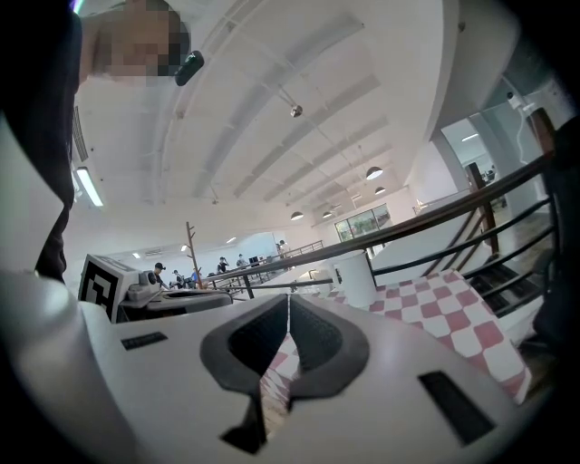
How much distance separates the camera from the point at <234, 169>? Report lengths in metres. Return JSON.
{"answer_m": 3.632}

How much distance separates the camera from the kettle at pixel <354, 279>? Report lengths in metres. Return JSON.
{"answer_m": 0.543}

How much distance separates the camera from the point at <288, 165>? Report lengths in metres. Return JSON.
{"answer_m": 4.265}

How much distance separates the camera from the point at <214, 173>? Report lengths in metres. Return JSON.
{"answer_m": 3.288}

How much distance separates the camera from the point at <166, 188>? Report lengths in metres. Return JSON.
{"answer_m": 2.834}

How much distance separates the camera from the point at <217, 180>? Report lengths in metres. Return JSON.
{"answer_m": 3.720}

